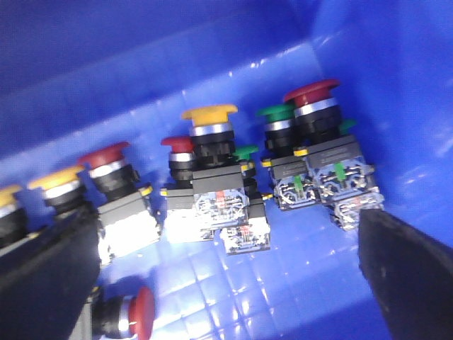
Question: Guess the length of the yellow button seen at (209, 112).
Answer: Roughly 3cm.

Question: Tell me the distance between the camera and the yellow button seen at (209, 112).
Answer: Around 21cm.

